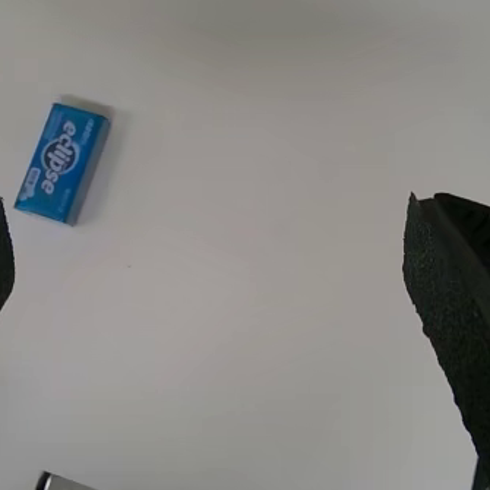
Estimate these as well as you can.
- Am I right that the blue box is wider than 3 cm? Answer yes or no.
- Yes.
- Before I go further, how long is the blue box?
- 7.6 cm.
